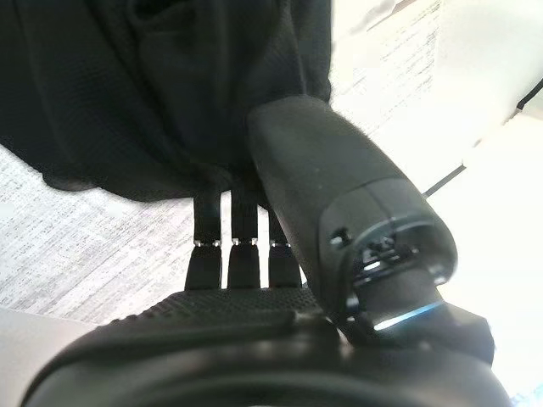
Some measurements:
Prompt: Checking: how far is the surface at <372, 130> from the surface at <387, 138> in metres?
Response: 0.21

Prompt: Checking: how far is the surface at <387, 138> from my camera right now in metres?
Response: 1.77

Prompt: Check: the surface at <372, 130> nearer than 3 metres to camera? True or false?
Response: True

